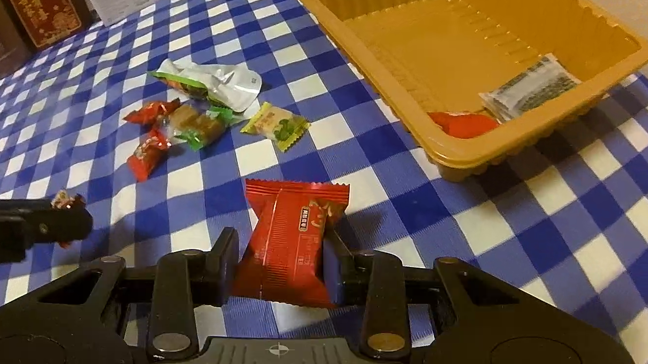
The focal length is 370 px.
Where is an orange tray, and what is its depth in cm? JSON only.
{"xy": [438, 19], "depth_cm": 31.9}
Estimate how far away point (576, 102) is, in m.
0.136
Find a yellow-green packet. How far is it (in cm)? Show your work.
Pixel: (275, 123)
Edge pixels: (254, 116), (299, 137)
Size in pixels = sqrt((299 - 254)^2 + (137 - 116)^2) = 50 px
Actual size ≈ 3.7 cm
Depth = focal length * actual size / size in pixels = 370 * 3.7 / 50 = 27.4 cm
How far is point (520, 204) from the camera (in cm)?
17.6
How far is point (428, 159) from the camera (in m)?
0.215
